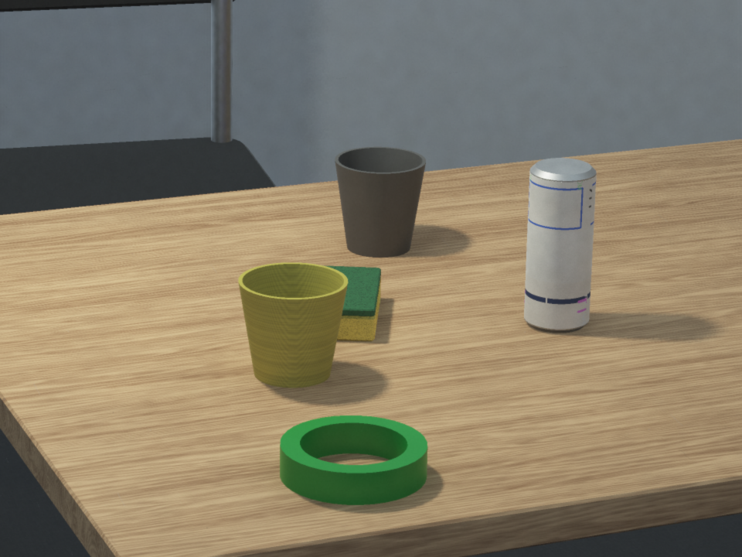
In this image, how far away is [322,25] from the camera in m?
4.568

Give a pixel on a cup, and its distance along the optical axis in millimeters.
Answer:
(379, 199), 2364 millimeters

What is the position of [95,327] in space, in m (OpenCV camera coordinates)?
(-0.222, 0.039, 2.216)

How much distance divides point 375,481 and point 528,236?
1.260 feet

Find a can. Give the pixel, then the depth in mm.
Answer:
[559,244], 2195 mm

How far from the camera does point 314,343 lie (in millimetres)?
2088

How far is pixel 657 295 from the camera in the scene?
2315 millimetres

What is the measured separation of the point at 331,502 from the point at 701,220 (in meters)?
0.720

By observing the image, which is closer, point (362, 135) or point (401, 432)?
point (401, 432)

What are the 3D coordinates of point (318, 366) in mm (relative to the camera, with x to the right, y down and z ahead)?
(-40, 67, 2100)

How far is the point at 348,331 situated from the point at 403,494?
0.304 metres

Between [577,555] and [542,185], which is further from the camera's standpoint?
[577,555]

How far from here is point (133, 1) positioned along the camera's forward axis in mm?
3504

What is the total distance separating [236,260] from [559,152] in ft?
7.958

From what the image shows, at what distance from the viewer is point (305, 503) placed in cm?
190.1

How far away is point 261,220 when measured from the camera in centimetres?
248.0

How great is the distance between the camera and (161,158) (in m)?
3.511

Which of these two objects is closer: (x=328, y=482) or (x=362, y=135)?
(x=328, y=482)

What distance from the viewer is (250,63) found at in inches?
179.47
